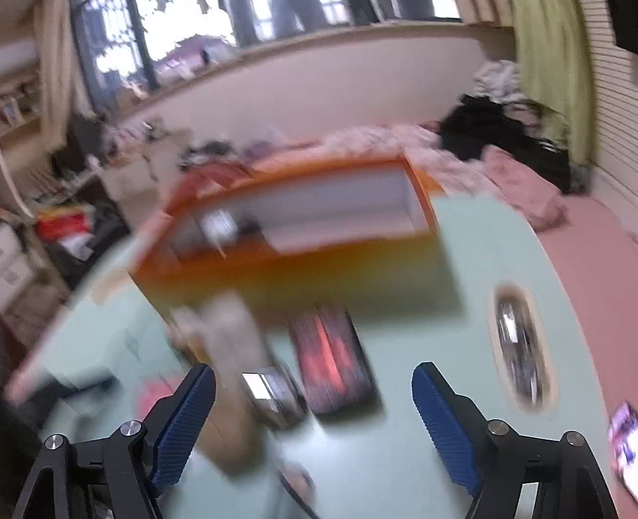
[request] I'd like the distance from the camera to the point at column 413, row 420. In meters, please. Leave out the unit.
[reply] 0.155
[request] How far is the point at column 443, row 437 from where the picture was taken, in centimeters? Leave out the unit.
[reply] 7.3
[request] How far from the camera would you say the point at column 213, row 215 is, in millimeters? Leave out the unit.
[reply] 334
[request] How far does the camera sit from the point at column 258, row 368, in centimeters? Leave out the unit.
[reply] 18.5
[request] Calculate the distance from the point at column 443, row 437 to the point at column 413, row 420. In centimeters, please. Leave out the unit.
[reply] 9.6
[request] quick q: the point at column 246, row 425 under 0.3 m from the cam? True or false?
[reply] true
